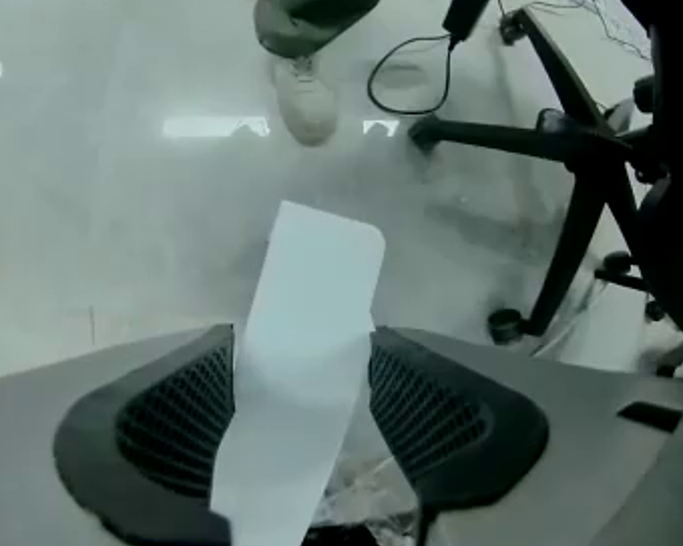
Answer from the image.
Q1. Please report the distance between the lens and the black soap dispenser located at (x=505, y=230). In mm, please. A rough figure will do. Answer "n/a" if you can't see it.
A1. n/a

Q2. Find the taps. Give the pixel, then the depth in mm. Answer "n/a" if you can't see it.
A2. n/a

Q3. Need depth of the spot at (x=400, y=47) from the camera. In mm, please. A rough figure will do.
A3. 422

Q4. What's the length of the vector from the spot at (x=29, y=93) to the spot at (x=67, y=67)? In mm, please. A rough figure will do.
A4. 105

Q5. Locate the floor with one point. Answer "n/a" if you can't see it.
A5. (x=63, y=175)

